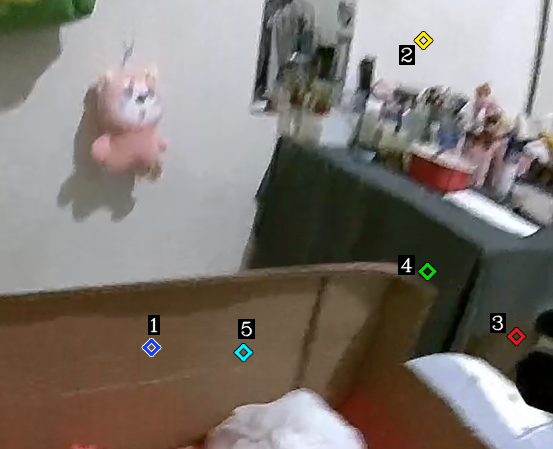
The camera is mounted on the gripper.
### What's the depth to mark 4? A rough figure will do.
Around 92 centimetres.

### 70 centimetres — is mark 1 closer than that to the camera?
yes

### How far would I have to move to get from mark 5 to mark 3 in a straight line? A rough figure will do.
About 143 centimetres apart.

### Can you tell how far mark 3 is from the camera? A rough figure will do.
I'd say 146 centimetres.

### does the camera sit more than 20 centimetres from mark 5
yes

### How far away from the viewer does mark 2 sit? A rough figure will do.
The depth is 148 centimetres.

